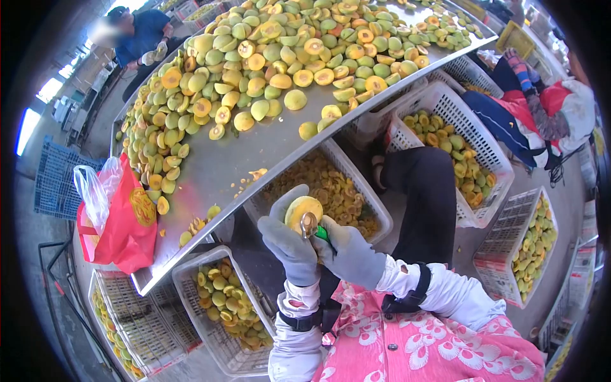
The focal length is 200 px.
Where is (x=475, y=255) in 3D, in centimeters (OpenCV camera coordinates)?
(82.0, 28.5, 71.3)

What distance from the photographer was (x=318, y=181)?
74.6cm

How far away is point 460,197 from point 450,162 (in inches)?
9.90

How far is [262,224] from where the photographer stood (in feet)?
0.721

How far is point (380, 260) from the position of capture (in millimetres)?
278

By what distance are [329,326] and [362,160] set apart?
0.759 m

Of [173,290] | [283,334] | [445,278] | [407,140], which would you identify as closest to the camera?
[445,278]

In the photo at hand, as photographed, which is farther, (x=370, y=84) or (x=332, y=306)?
(x=370, y=84)

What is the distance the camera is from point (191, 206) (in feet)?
1.657

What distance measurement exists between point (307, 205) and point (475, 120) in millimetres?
818

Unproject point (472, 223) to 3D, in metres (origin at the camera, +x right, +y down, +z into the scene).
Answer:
(0.554, 0.081, 0.512)

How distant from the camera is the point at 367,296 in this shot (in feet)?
1.322

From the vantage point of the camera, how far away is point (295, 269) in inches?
10.48

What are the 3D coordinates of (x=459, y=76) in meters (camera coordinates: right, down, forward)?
(0.901, -0.760, 0.770)

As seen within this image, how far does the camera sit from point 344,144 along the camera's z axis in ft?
3.047

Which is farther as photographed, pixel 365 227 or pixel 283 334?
pixel 365 227

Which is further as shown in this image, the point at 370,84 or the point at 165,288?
the point at 165,288

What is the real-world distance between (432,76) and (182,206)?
1172 mm

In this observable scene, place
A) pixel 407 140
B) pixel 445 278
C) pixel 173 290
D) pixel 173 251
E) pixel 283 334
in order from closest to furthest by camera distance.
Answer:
pixel 445 278
pixel 283 334
pixel 173 251
pixel 407 140
pixel 173 290

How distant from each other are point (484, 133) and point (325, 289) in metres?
0.858

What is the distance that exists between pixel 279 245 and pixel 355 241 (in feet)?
0.360

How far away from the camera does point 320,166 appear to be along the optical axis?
789 mm

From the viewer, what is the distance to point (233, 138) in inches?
20.47
